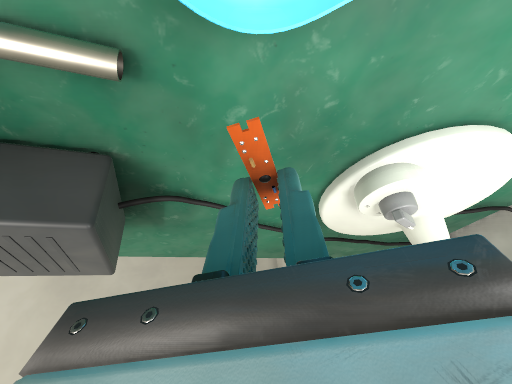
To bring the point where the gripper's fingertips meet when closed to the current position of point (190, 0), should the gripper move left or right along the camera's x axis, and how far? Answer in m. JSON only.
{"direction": "left", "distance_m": 0.031}

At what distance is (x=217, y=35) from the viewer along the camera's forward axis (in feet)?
0.470

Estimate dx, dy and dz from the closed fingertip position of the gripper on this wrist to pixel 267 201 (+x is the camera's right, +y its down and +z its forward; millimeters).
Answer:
(1, 9, 18)

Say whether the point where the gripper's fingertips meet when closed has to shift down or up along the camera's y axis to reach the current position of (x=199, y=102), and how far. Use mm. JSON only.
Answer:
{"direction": "up", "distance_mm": 60}

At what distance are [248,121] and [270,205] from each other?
76mm

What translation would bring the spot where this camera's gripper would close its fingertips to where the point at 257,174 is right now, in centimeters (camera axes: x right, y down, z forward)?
(-0.6, -0.7, -0.8)

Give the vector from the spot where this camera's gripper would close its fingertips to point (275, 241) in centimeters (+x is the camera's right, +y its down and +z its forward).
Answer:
(2.4, 8.2, 26.0)

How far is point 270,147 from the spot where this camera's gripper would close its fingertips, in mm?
81

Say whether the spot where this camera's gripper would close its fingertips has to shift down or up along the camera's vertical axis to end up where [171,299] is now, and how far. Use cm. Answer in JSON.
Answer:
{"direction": "down", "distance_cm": 3.1}

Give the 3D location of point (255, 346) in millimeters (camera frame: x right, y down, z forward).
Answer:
(0, 30, 51)

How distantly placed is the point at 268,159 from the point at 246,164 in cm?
1.2

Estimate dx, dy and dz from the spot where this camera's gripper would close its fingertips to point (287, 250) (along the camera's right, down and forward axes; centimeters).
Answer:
(0.4, 2.3, -6.4)

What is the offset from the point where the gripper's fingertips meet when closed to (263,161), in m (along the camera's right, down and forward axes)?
(-0.003, -0.013, -0.016)

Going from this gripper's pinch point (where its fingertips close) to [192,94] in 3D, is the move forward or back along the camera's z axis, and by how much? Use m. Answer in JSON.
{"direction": "forward", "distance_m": 0.021}

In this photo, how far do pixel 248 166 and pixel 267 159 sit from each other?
0.011m

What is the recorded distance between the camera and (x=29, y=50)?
0.126 m

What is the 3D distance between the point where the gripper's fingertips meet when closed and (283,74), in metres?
0.076

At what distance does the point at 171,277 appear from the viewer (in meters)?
1.068

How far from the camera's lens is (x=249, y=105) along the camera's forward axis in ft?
0.607

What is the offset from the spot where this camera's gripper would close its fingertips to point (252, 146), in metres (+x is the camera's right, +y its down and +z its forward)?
(-0.009, -0.020, -0.027)
